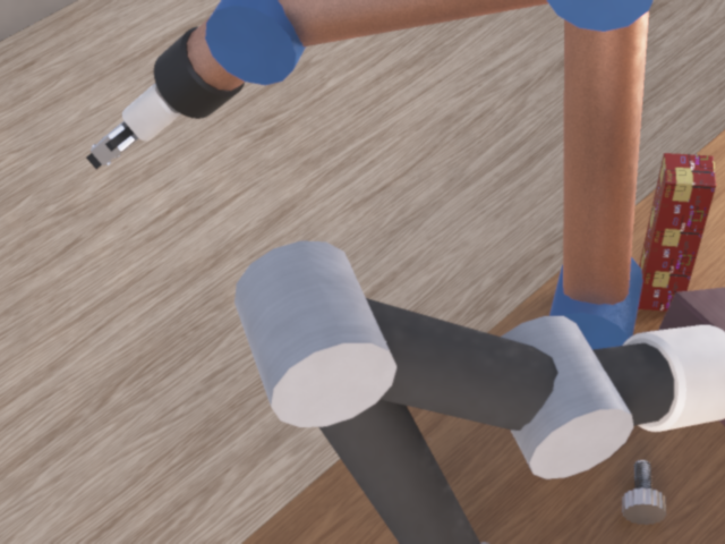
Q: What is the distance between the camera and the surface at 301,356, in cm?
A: Approximately 50.1 cm.
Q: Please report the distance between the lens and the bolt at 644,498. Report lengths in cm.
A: Approximately 97.6 cm.
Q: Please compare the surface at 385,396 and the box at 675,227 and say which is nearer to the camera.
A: The surface at 385,396.
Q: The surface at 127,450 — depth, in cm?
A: Approximately 184.1 cm.
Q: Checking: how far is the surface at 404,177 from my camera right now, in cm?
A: Approximately 223.5 cm.
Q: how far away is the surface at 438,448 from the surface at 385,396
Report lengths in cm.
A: Approximately 52.4 cm.
